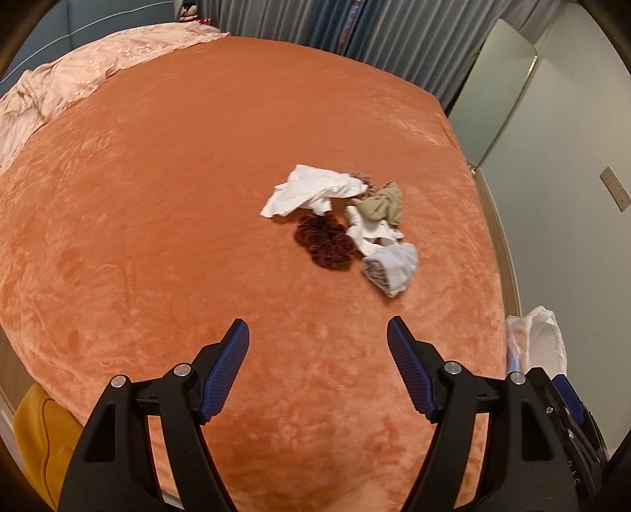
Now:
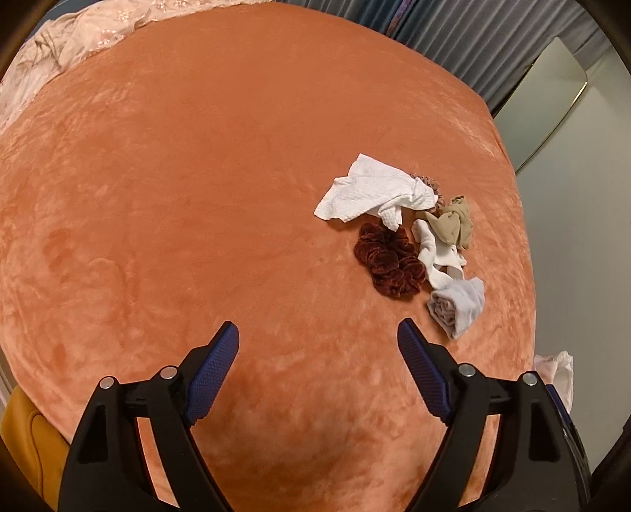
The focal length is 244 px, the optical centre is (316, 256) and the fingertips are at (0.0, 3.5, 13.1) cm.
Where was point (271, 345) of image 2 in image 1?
[232, 309]
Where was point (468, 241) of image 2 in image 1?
[399, 216]
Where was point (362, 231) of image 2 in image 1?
[299, 221]
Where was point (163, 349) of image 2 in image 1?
[154, 321]
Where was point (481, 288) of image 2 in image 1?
[411, 250]
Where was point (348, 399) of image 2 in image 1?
[299, 349]
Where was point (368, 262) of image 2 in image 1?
[304, 242]
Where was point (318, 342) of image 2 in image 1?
[269, 305]
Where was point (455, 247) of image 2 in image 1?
[385, 222]
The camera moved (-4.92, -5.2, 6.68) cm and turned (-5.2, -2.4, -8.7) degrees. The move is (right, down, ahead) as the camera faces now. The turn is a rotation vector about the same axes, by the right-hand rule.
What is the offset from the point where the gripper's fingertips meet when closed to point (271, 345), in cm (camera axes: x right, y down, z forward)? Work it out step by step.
Same point in image 1: (232, 309)
Lens distortion: small
With the camera's turn undone = (232, 309) rotated by (5.2, 2.4, 8.7) degrees = (239, 274)
Shift in y = 274 - 345 = -71 px
Pixels from centre = 274 - 256 = 18 px
Depth = (focal length · move down - pixels from centre · move ahead) / shift = (244 · (-5.2) - 18 · 6.68) / (-71) = (-1268.8 - 120.24) / (-71) = -1389.04 / (-71) = 19.6 cm
Right of the camera ≈ -3.9 cm
Down from the camera ≈ 7.7 cm
Offset = (right, down, depth) - fingertips = (-3.9, 7.7, 19.6) - (0.0, 3.5, 13.1) = (-3.9, 4.2, 6.5) cm
Between the fingers? no
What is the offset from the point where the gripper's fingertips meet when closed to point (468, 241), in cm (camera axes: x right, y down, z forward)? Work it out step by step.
Same point in image 1: (399, 216)
Lens distortion: too large to triangulate
Estimated depth ≈ 27.2 cm
Right of the camera ≈ 19.8 cm
Down from the camera ≈ -1.9 cm
Offset = (right, down, depth) - fingertips = (19.8, -1.9, 27.2) - (0.0, 3.5, 13.1) = (19.8, -5.4, 14.1) cm
Between the fingers? no
